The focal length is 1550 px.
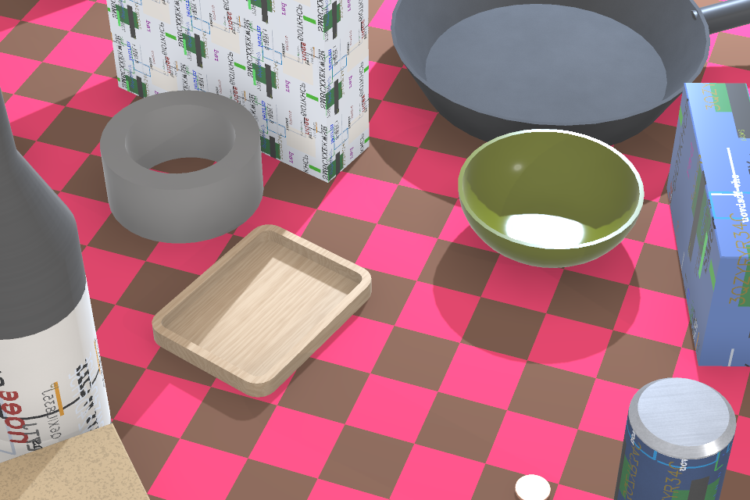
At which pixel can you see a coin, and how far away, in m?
(532, 487), 0.900 m

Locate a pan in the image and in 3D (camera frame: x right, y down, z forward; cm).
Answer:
(557, 60), at (14.2, -14.8, 120.7)

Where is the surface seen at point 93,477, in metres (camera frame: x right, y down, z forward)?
(-0.149, 0.120, 0.818)

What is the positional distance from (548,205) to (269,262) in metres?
0.200

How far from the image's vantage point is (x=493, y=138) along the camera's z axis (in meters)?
1.127

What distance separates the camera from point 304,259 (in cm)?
104.2

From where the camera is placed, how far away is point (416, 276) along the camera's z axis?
103.4 cm

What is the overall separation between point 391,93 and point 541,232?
0.192 m

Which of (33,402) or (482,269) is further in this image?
(482,269)

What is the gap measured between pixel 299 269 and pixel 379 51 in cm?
25.8

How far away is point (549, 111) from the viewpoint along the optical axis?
3.804 feet

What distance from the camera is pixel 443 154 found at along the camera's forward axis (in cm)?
112.9

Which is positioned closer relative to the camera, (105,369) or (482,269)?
(105,369)

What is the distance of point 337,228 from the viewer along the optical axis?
1069mm

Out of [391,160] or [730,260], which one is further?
[391,160]

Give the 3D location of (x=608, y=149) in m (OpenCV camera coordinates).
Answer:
(0.161, -0.069, 1.066)

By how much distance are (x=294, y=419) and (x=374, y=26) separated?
420 mm

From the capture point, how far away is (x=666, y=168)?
111.7cm

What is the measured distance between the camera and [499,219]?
1.069 metres
